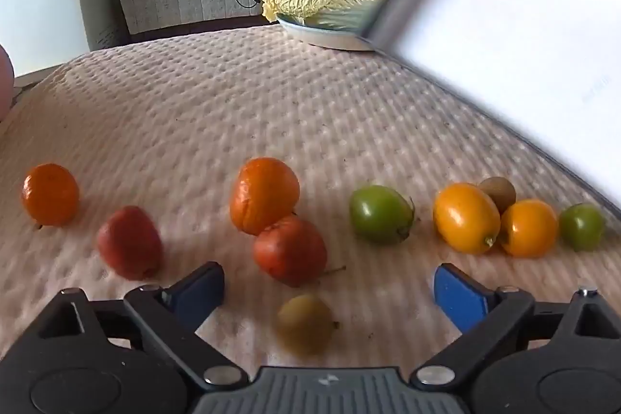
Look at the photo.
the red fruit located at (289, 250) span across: 3 cm.
